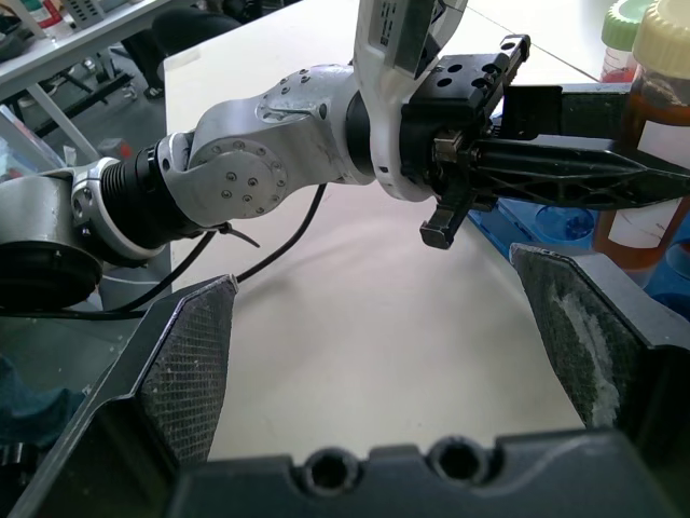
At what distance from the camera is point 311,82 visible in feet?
0.660

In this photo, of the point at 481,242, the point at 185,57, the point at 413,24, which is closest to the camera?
the point at 413,24

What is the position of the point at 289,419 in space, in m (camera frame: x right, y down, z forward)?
(-0.028, 0.089, 0.235)

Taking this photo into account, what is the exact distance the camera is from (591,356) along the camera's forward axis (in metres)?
0.072

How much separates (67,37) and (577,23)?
109.5 cm

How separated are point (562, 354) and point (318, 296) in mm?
213

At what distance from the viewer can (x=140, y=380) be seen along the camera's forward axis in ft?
0.201

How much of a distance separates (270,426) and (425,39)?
0.663ft

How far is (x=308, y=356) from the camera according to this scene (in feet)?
0.850

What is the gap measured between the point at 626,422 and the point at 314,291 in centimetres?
23.5

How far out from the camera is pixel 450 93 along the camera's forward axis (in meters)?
0.161

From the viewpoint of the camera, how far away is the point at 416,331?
0.255m

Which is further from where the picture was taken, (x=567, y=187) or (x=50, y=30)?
(x=50, y=30)

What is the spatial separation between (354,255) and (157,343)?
0.242 m

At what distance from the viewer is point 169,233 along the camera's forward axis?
0.812 feet

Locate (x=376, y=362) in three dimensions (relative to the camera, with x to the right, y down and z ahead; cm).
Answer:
(2.2, 6.0, 24.8)

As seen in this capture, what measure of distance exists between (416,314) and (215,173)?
0.143 m

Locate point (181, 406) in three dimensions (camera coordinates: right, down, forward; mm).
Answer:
(-26, 24, 70)

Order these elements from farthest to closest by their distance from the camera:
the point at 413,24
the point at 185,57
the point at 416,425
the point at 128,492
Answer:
the point at 185,57
the point at 416,425
the point at 413,24
the point at 128,492

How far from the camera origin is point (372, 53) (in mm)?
148

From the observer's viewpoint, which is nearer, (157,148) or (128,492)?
(128,492)

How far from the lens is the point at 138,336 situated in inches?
2.76

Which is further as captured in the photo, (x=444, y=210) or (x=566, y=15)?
(x=566, y=15)
